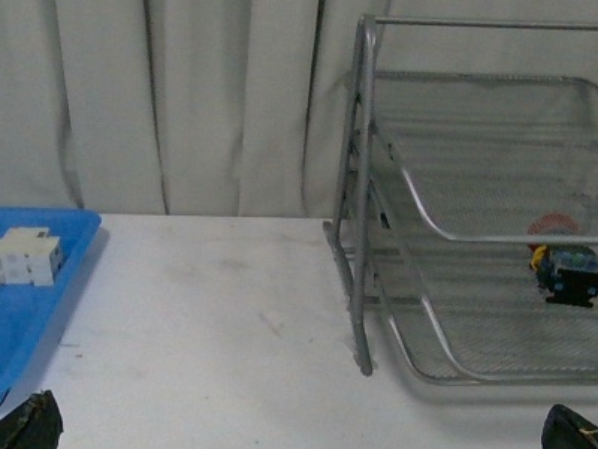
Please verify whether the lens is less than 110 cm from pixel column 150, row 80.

yes

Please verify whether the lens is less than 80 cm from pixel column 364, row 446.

yes

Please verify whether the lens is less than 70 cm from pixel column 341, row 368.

yes

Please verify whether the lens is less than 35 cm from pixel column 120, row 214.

no

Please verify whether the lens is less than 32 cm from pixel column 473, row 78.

no

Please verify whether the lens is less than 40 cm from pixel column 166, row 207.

no

